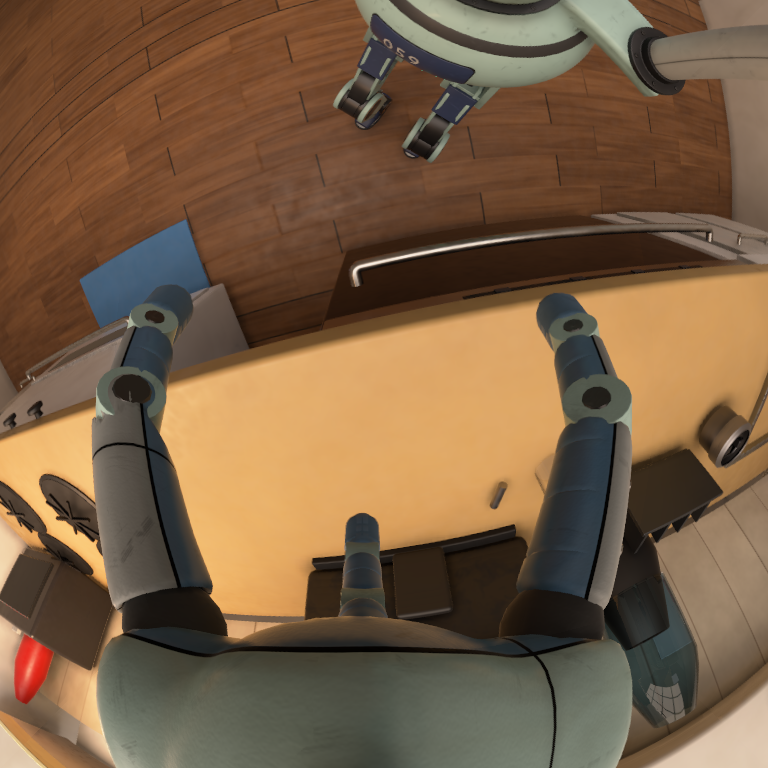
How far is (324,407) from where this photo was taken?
438 millimetres

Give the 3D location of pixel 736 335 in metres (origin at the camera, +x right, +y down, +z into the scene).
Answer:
(0.665, -0.091, 0.398)

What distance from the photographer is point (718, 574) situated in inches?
21.87

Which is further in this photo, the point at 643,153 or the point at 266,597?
the point at 643,153

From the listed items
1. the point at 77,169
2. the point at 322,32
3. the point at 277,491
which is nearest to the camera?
the point at 277,491

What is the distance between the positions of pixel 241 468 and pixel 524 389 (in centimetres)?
43.4

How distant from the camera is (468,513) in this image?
1.891 feet

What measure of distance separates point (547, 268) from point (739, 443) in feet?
1.87

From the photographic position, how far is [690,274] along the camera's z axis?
36.4 centimetres

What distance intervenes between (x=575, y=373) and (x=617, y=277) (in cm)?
44.7

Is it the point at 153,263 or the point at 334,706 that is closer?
the point at 334,706

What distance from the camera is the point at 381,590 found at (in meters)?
0.12

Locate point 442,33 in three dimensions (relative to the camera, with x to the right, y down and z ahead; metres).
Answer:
(0.063, -0.380, 0.229)

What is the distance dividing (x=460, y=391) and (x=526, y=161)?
1.12 metres

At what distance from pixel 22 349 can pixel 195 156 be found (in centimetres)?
170.0

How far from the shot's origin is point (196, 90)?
0.81 metres

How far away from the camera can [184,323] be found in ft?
0.34

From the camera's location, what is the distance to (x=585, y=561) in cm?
4.5

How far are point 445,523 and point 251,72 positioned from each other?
1503 mm

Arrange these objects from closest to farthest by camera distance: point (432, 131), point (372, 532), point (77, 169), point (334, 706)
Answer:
point (334, 706) < point (372, 532) < point (432, 131) < point (77, 169)

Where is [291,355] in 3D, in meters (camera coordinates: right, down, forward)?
(-0.110, -0.034, 0.398)

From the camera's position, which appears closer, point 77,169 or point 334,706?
point 334,706

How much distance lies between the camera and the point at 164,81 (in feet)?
2.47
